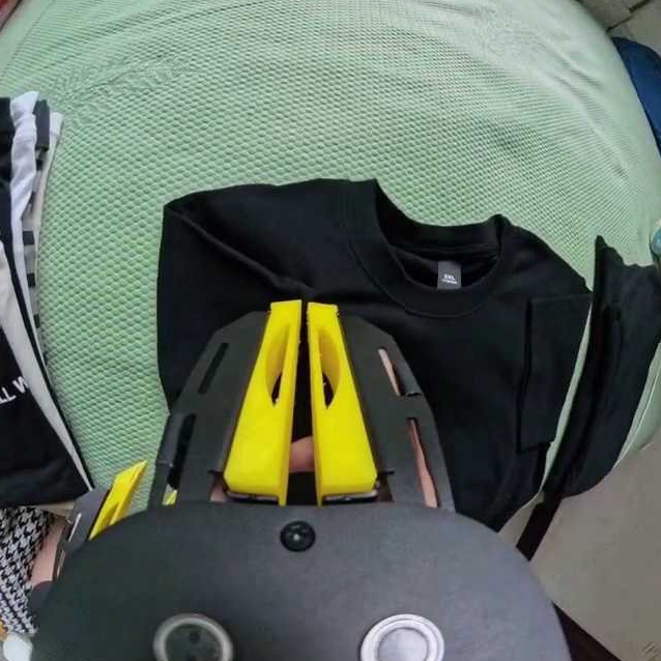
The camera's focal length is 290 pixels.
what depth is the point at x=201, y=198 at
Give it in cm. 23.6 cm.
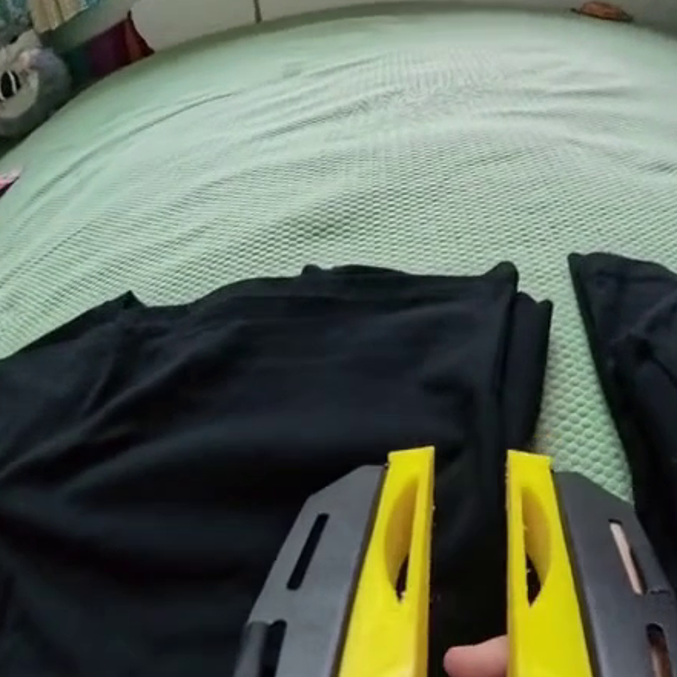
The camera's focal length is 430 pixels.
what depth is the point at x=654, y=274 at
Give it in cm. 28.9 cm.
